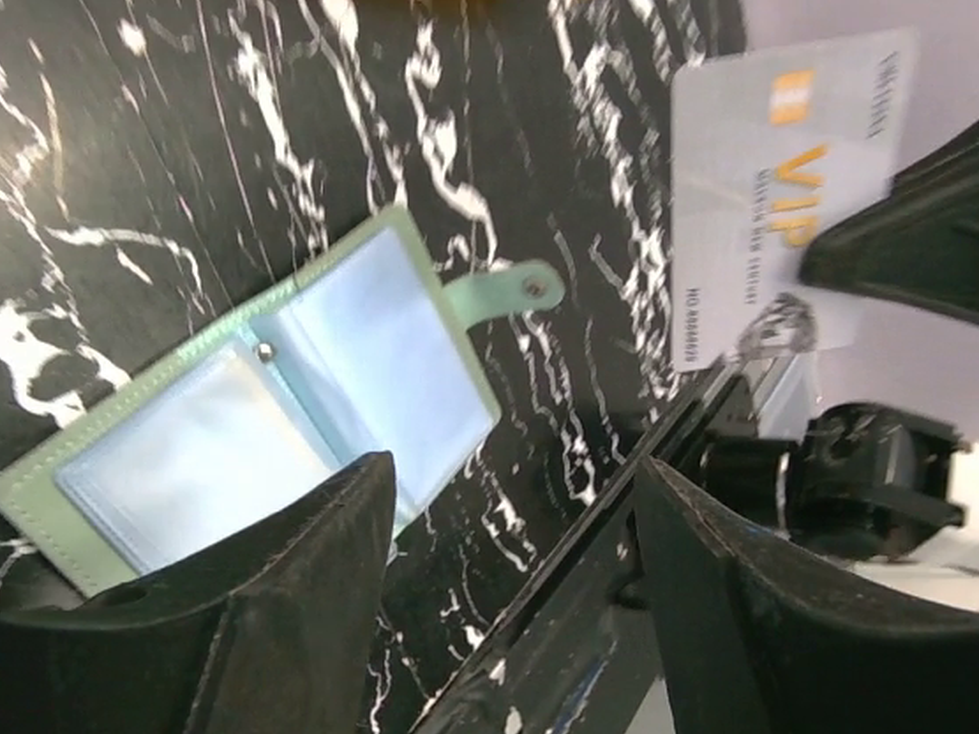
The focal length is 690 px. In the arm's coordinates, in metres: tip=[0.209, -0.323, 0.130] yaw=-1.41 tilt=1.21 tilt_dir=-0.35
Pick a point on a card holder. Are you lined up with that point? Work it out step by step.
Card holder: pixel (348, 362)
Where the gripper would land if lowered straight down: (249, 464)
Error right in the image ≈ 0.034 m
Error up in the image ≈ 0.034 m
Image right, in the arm's axes = (cos(yaw), sin(yaw)) = (cos(-1.41), sin(-1.41)) = (0.160, -0.987)
Image up, in the arm's axes = (-sin(yaw), cos(yaw)) = (0.987, 0.160)
Move = error right · image right + error up · image up = 0.034 · (0.160, -0.987) + 0.034 · (0.987, 0.160) = (0.039, -0.028) m
New position = tip + move = (0.209, -0.323) + (0.039, -0.028) = (0.248, -0.351) m
Length of the move = √(0.039² + (-0.028)²) = 0.048 m
Lined up (within 0.02 m)? 0.048 ≥ 0.02, so no
